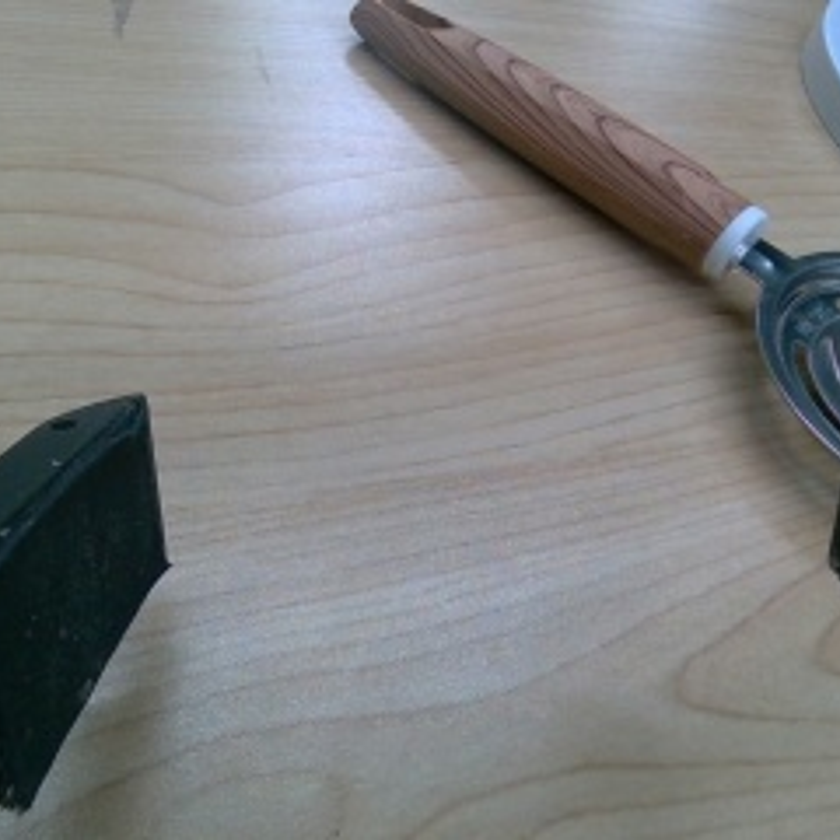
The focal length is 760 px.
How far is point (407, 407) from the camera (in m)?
0.140
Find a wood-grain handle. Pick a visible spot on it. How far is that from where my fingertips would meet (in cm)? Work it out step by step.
Where the fingertips would meet: at (484, 470), depth ≈ 11.4 cm
Wood-grain handle: at (617, 166), depth ≈ 17.1 cm
Forward = object depth - fingertip depth = 17.1 - 11.4 = 5.7 cm
Right of the fingertips ≈ 3.5 cm
Down from the fingertips ≈ -6.5 cm
Total distance = √(forward² + right² + down²) = √(5.7² + 3.5² + (-6.5)²) = 9.3 cm
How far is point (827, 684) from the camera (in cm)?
12.4
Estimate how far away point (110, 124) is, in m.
0.170
